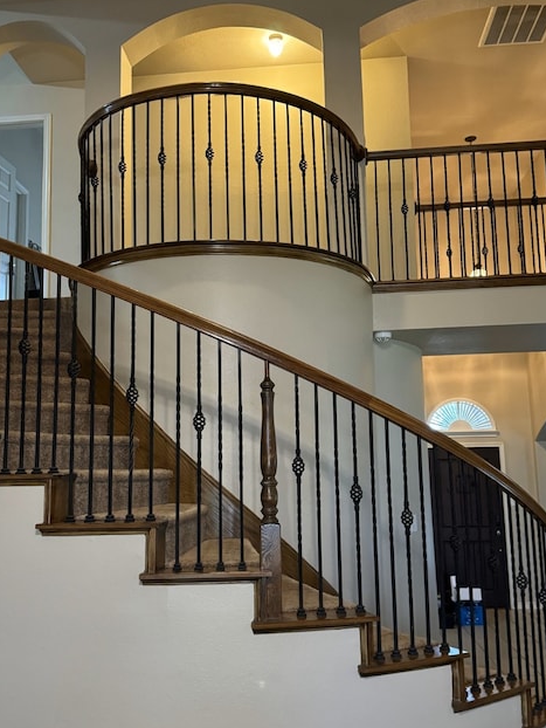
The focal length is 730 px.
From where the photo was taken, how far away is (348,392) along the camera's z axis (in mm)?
3015

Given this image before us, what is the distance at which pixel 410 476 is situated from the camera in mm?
6347

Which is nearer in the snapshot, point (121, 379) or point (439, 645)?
point (439, 645)

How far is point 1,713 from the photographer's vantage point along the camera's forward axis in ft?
9.45

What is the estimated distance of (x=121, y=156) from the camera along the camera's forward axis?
17.8 feet

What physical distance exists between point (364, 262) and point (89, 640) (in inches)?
142

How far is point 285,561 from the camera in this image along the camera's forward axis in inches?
168

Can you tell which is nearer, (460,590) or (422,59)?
(460,590)

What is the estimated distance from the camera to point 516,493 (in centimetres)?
337

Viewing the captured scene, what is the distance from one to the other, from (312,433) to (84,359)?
1.54 meters

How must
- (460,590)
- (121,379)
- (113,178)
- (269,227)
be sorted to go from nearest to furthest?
(460,590) → (121,379) → (113,178) → (269,227)

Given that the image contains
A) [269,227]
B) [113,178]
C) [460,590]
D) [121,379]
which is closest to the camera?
[460,590]

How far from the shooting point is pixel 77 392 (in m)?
4.29

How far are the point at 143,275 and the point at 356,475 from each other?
7.37 ft

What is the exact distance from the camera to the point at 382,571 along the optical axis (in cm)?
495

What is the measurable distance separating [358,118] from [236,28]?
1989 mm

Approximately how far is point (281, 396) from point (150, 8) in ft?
11.8

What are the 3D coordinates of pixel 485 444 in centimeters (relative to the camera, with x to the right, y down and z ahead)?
(305, 115, 1045)

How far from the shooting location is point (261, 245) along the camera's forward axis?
456 centimetres

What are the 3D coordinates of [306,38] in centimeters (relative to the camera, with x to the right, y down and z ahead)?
(28, -269, 603)

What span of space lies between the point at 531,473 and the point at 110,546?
8542 millimetres

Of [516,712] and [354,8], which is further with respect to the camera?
[354,8]

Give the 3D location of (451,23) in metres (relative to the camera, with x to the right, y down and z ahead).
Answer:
(1.69, -3.20, 6.90)
